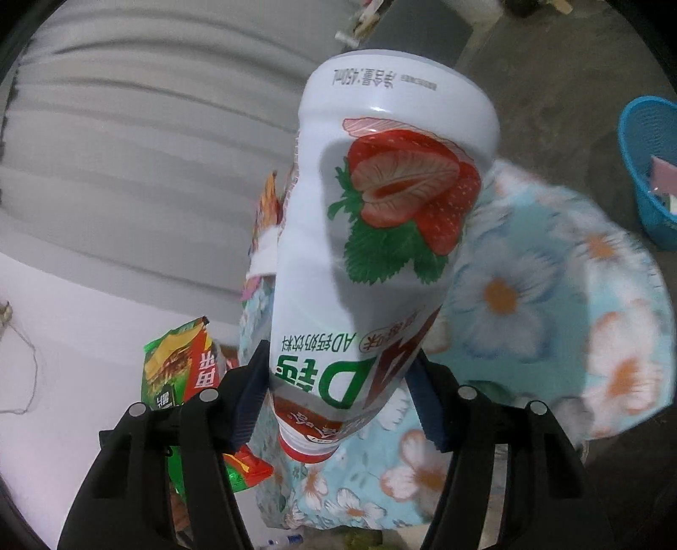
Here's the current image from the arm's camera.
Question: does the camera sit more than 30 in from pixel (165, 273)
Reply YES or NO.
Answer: YES

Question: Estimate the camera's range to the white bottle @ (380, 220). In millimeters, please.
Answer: about 59 mm

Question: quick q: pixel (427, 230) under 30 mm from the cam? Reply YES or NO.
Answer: NO

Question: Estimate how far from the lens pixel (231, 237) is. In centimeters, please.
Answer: about 120.1 cm

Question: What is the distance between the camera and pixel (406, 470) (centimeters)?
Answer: about 11.7 cm

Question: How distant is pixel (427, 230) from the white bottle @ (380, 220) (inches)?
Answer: about 0.5 in

